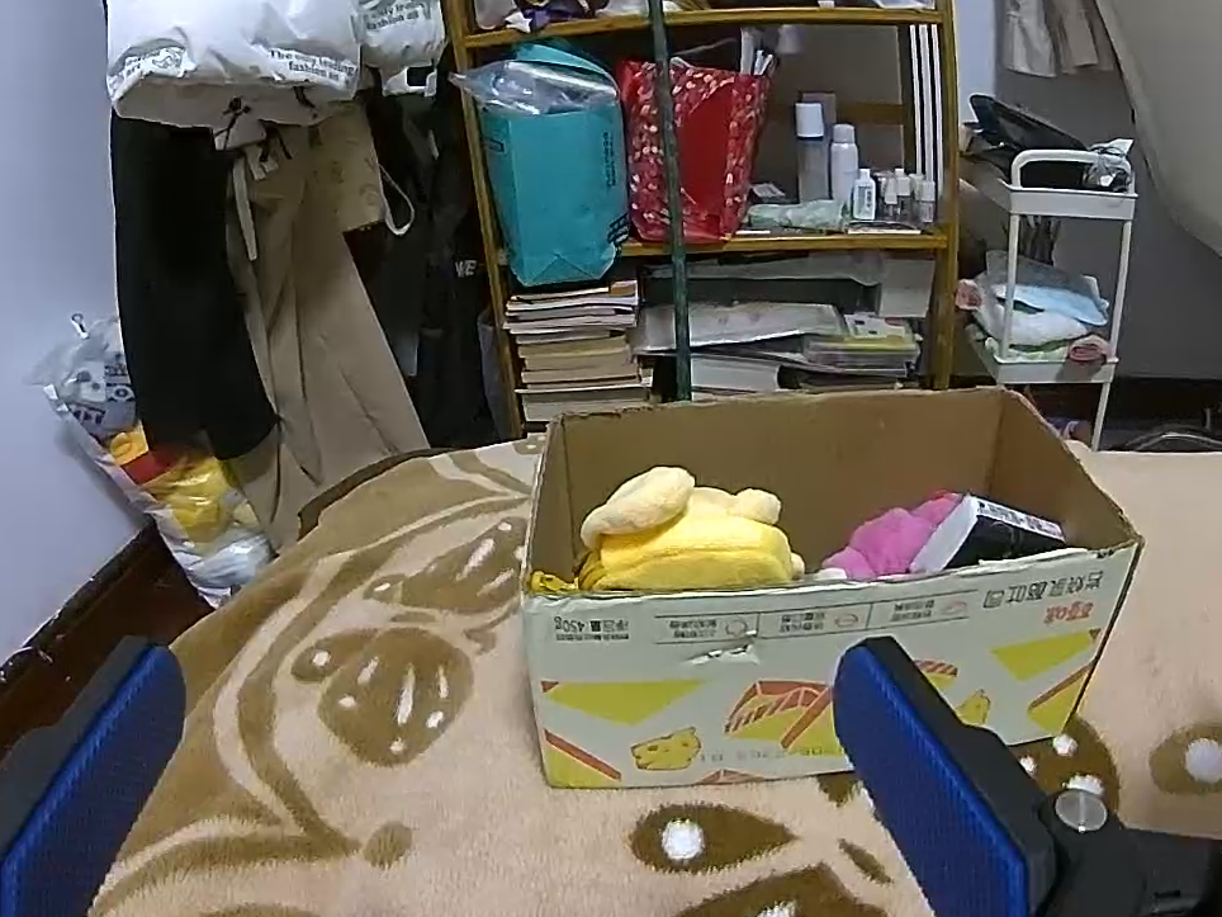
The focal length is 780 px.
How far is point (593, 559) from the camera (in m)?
0.26
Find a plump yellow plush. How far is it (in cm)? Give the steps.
Pixel: (664, 533)
Endpoints: (690, 476), (690, 589)
Size in the image = 589 - 476 = 113 px
Physical size: about 3.7 cm
Distance = focal length * physical size / size in the image = 780 * 3.7 / 113 = 25.5 cm
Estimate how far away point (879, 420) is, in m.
0.36
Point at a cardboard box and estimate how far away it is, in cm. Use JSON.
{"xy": [650, 688], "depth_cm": 27.0}
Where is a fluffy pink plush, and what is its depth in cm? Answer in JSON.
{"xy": [884, 544], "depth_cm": 32.6}
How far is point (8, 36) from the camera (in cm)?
88.8
